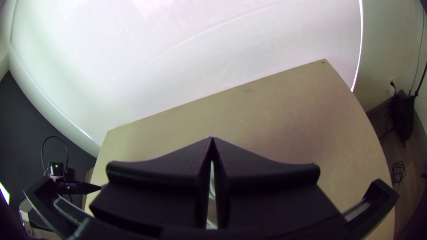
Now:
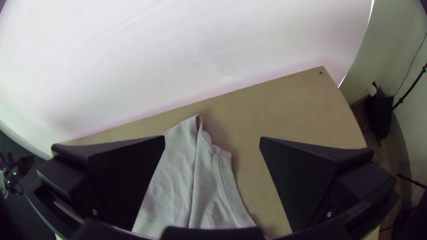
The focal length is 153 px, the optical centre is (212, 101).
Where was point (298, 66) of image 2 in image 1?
[308, 61]
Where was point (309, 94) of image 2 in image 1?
[314, 74]
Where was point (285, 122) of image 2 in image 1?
[298, 89]
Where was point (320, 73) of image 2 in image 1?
[322, 62]
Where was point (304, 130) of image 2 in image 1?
[310, 92]
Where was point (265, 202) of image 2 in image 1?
[288, 133]
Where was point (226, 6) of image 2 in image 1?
[259, 25]
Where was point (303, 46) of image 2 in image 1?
[309, 47]
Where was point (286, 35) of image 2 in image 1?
[296, 40]
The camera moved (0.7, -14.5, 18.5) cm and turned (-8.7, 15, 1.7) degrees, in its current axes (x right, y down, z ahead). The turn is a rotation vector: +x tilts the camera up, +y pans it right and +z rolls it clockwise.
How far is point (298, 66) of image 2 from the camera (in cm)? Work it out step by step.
Match in image 1: (308, 61)
Lens distortion: too large to triangulate
Depth ≈ 32.4 cm
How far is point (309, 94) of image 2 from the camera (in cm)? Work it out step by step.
Match in image 1: (314, 74)
Lens distortion: too large to triangulate
Depth ≈ 27.0 cm
